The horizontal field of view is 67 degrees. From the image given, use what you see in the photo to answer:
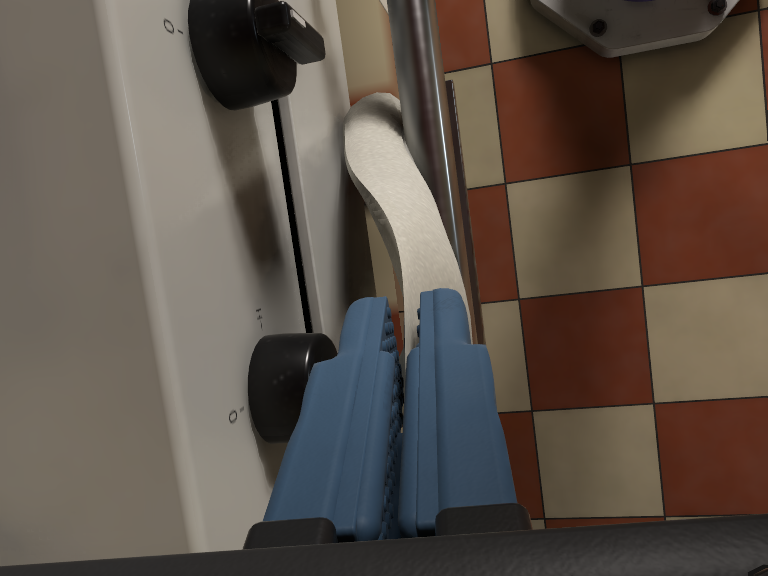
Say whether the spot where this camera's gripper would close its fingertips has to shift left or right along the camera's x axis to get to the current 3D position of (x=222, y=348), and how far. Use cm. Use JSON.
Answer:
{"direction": "left", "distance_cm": 5.7}

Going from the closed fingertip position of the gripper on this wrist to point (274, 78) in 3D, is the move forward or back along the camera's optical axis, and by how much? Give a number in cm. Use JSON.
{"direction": "forward", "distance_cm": 3.0}

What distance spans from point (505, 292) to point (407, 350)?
0.890 metres

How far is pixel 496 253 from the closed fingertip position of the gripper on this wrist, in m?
0.870

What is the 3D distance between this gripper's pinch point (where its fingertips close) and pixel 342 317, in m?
0.125

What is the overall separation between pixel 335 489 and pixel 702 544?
49mm

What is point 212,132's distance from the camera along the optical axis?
18.5cm

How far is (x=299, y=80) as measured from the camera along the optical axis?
9.99 inches

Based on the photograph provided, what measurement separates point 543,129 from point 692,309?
0.382 metres

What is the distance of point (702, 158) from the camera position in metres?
0.912

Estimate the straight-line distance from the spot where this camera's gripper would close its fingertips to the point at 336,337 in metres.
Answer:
0.115

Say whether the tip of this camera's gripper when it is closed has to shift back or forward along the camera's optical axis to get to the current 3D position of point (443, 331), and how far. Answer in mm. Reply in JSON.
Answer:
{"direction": "back", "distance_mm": 28}

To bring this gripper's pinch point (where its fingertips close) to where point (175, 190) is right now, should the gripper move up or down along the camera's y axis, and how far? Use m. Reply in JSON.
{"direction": "up", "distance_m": 0.041}

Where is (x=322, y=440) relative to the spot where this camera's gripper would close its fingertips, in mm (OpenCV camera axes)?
(-18, 12, -55)

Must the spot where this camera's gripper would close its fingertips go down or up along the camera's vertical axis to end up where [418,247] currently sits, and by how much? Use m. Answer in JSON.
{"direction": "up", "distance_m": 0.027}

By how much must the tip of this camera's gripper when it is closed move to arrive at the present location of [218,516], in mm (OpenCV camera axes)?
(-54, 51, 11)

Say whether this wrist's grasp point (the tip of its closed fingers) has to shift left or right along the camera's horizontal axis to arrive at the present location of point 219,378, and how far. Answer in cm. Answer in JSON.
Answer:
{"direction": "left", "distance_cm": 5.6}

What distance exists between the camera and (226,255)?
185mm

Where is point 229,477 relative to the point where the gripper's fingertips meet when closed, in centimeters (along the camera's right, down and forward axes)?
(-5.3, 4.3, 1.9)

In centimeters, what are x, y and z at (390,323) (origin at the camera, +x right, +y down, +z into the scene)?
(0.2, 0.9, 14.1)
